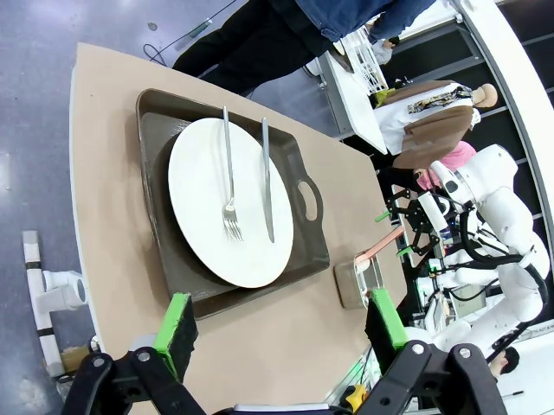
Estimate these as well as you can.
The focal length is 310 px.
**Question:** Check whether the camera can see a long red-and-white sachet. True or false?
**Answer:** False.

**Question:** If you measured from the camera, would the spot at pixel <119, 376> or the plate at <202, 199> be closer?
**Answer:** spot at pixel <119, 376>

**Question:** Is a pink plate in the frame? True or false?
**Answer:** False.

